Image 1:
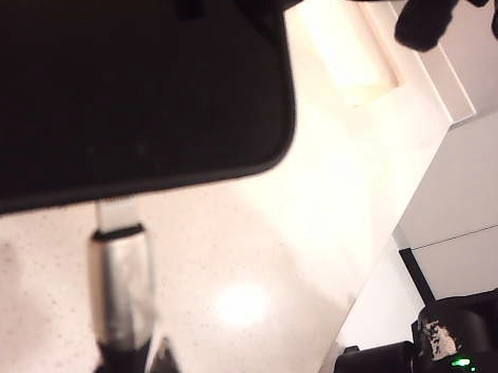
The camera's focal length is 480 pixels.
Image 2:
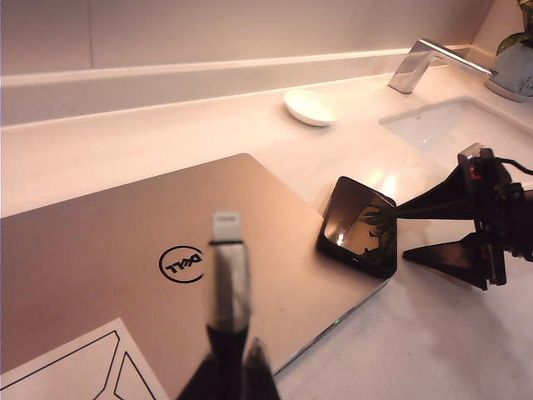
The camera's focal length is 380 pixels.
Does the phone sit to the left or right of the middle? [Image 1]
left

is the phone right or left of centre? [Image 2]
right

